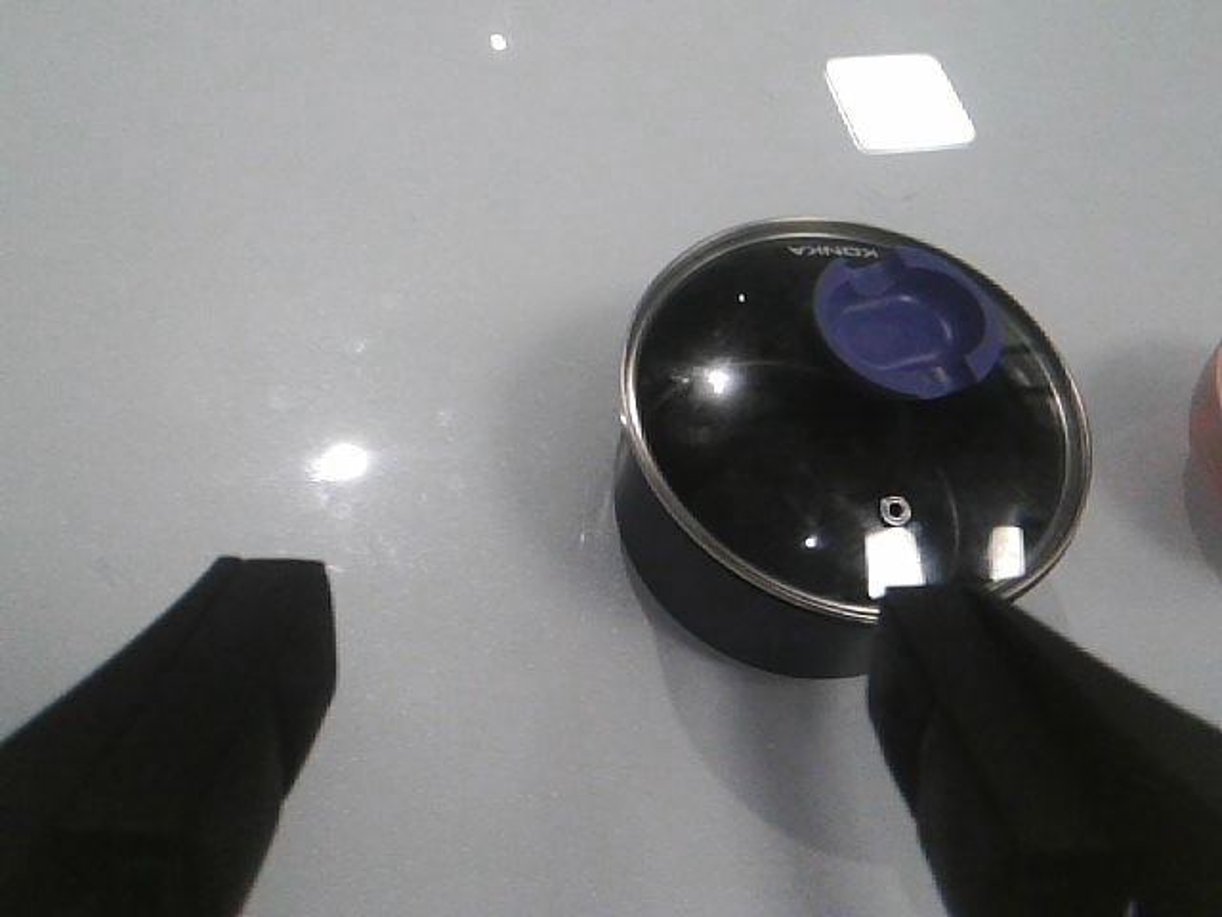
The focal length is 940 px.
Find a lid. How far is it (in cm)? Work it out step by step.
Location: (854, 419)
Edge pixels: (624, 364), (1087, 480)
Span in the image = sqrt((1087 - 624)^2 + (480 - 364)^2) = 477 px
Actual span: about 16.8 cm
Depth = focal length * actual span / span in the image = 940 * 16.8 / 477 = 33.1 cm
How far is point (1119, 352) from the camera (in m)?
0.488
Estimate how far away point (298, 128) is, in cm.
50.1
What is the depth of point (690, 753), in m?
0.359
